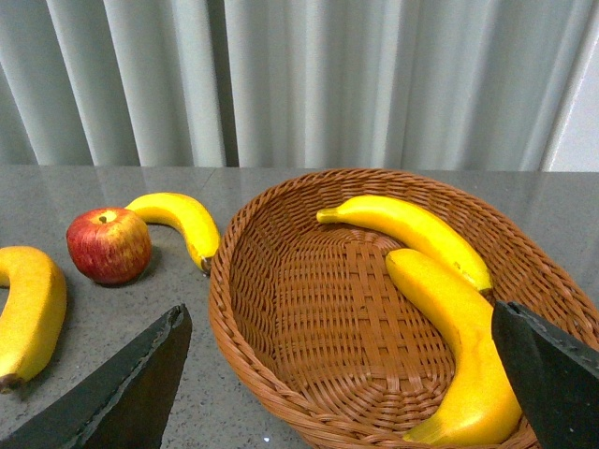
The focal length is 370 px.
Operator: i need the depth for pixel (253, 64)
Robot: 22.6 inches
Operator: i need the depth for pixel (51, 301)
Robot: 11.8 inches
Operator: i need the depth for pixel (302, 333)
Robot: 11.5 inches
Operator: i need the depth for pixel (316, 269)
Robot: 14.3 inches
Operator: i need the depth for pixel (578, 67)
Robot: 21.7 inches
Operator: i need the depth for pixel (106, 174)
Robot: 23.9 inches
